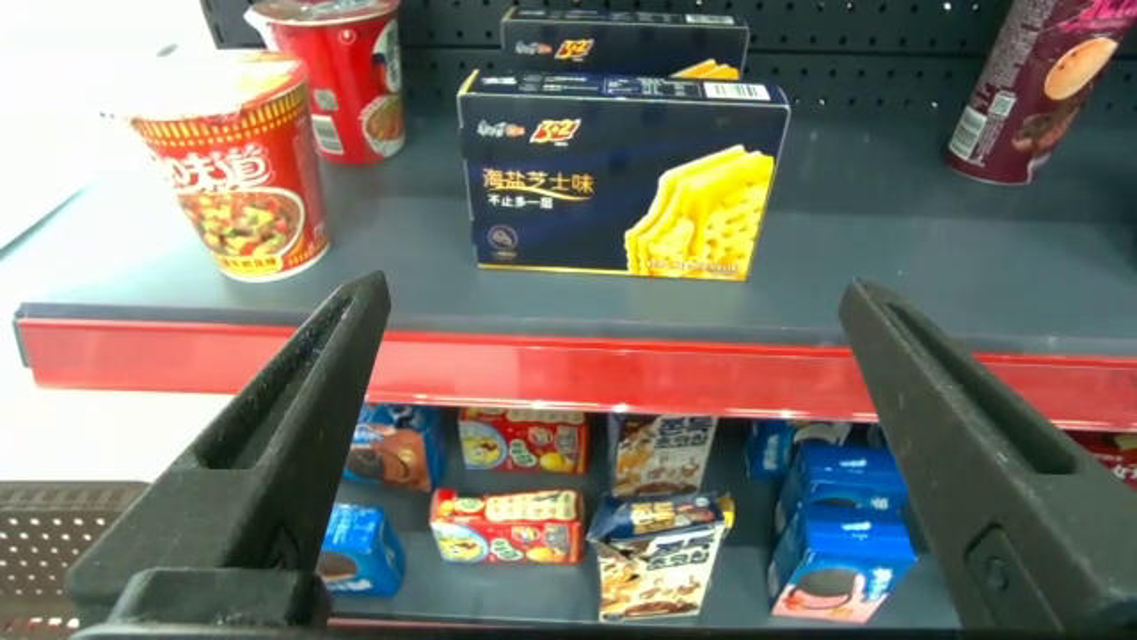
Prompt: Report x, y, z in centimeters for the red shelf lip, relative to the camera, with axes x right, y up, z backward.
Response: (-5.0, -2.2, -28.2)

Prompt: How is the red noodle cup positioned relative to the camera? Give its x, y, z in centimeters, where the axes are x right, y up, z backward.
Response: (-15.0, 8.7, -24.9)

